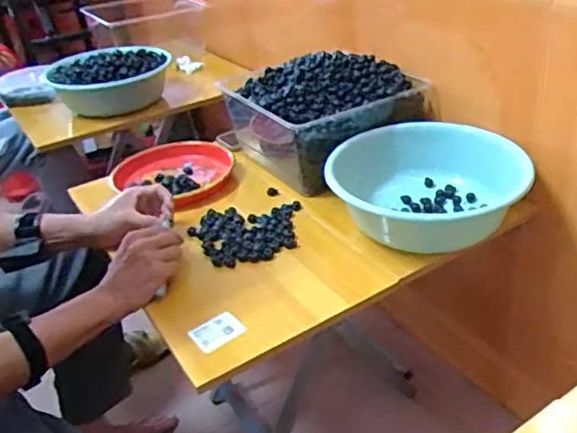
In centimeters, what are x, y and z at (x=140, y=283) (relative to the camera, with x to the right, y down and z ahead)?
(-19.8, 9.0, 81.0)

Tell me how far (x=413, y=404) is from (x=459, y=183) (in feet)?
1.589

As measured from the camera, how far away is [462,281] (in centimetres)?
111.3

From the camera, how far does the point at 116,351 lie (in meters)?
1.408

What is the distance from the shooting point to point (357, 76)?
41.85 inches

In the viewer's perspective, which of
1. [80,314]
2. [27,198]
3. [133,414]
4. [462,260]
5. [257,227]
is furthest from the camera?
[27,198]

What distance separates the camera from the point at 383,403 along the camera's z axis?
1171mm

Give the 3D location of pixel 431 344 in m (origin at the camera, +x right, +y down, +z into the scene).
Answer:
(0.287, 0.256, 1.157)

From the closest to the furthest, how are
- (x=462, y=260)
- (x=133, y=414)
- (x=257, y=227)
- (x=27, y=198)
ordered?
1. (x=257, y=227)
2. (x=462, y=260)
3. (x=133, y=414)
4. (x=27, y=198)

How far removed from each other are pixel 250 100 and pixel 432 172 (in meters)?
0.357

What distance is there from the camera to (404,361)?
1.166 meters

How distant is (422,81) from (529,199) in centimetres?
30.6

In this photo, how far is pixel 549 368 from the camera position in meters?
1.099

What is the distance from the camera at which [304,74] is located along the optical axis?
1.104m

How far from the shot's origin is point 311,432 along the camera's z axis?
1.147 metres

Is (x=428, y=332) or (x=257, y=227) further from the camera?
(x=428, y=332)

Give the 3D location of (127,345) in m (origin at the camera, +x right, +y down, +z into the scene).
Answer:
(-0.375, 0.301, 1.412)

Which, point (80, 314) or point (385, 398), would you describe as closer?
point (80, 314)

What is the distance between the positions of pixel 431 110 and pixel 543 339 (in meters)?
0.490

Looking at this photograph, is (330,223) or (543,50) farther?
(330,223)

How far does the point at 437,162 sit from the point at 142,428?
799 millimetres

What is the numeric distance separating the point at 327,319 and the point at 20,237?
530mm

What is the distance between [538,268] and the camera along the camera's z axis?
1069mm
